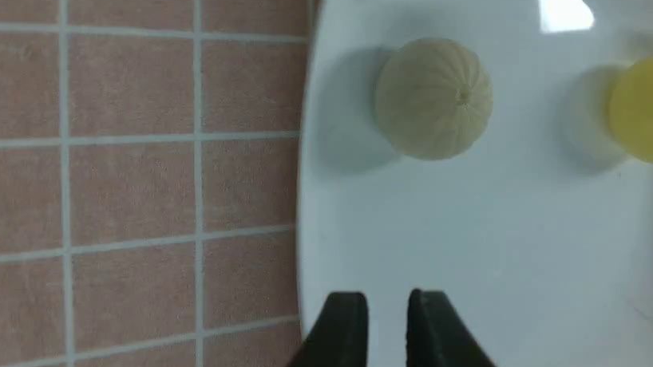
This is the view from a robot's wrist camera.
What's the z-distance of pixel (648, 246) from the camera, in meters? A rough figure will do. Just the number. -> 0.40
Which is at a greater distance from the camera, pixel (648, 262) or pixel (203, 18)? -> pixel (648, 262)
Range to pixel (421, 234), in meters? A rough figure will do. Just the number. -> 0.33
What's the distance to pixel (454, 108) from the camera position, in meters? A rough figure will do. Just the number. -> 0.28
